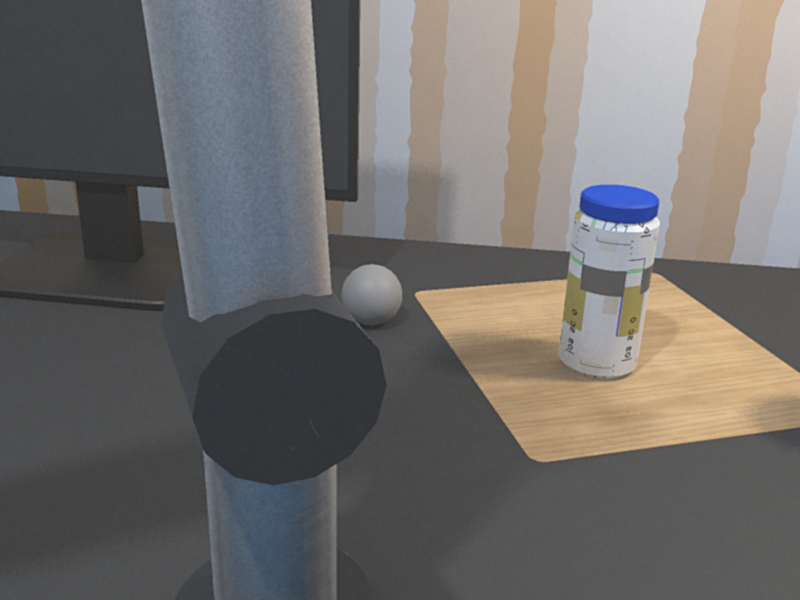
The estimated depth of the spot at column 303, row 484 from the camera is 14.7 inches.
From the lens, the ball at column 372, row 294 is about 30.5 inches away.
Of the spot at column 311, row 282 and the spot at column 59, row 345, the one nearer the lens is the spot at column 311, row 282.
